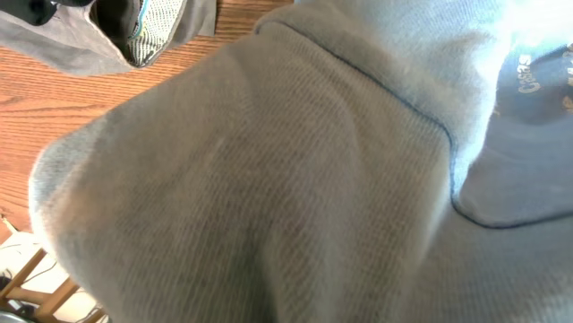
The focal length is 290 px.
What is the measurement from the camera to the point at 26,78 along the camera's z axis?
30.0 cm

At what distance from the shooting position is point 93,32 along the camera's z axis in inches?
5.70

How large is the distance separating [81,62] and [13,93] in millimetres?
207

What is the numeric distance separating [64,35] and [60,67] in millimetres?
43

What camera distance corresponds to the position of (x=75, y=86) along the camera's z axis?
29.0cm

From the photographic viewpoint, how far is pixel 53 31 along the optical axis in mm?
168

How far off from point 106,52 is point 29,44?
7.7 cm

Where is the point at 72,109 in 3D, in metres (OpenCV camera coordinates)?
(-0.231, -0.056, 0.310)

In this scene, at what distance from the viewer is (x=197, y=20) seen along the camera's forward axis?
0.711ft

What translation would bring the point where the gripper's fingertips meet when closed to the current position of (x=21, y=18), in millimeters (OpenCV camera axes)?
(-119, -98, 35)

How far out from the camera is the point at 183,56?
0.801 ft

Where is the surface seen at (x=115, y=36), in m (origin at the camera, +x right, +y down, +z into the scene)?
(-0.100, -0.073, 0.167)

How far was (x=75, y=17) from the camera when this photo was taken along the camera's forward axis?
0.139 metres

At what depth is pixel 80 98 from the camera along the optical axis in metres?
0.298

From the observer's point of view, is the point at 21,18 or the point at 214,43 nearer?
the point at 21,18

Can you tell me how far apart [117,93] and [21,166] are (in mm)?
239

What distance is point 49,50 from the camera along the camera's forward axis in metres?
0.189

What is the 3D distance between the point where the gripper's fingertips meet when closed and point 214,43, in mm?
196

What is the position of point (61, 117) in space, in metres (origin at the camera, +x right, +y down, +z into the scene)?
(-0.253, -0.050, 0.321)

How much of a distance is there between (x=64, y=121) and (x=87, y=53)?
0.186m

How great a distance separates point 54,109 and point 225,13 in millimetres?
240
